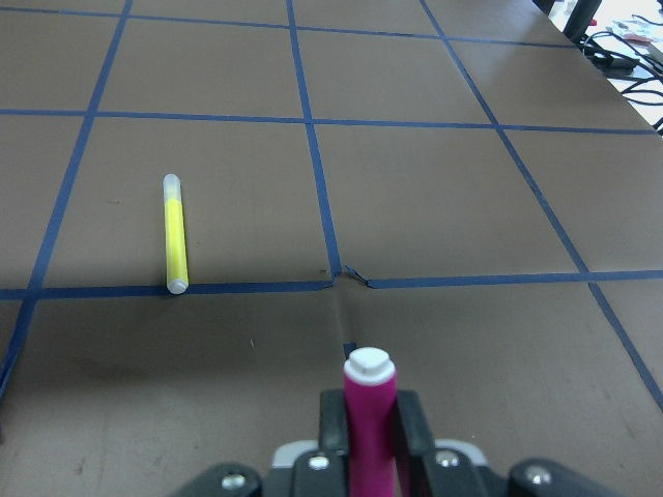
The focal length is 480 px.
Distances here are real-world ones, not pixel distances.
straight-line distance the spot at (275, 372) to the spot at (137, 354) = 9.9 centimeters
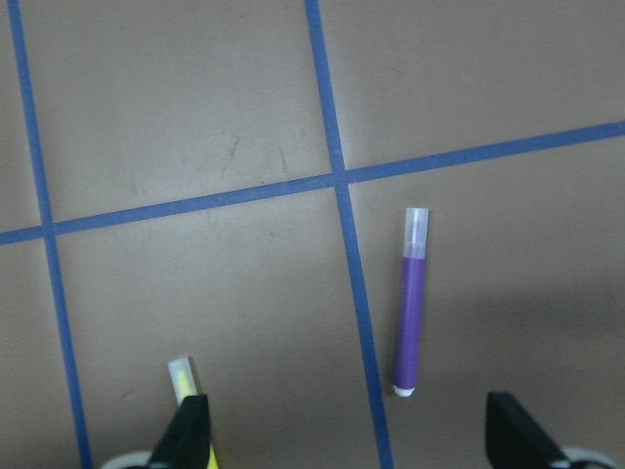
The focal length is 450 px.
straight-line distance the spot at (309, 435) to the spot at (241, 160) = 21.6 centimeters
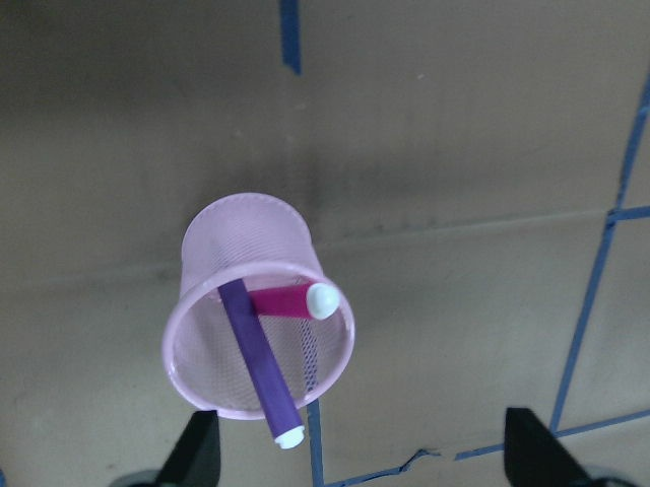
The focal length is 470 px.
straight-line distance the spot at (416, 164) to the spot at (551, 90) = 9.9 centimeters
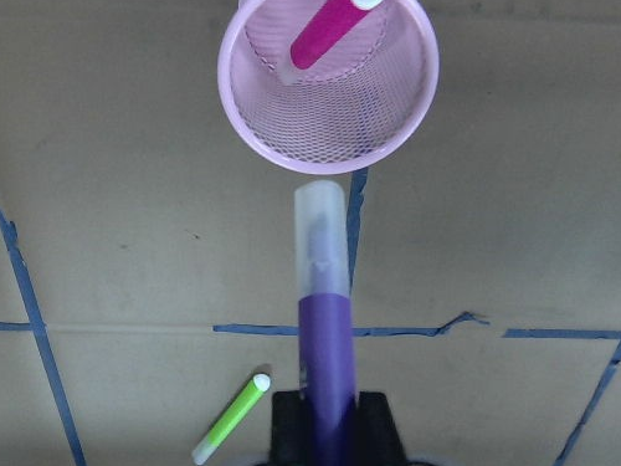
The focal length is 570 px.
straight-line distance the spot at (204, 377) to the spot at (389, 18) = 34.2 centimeters
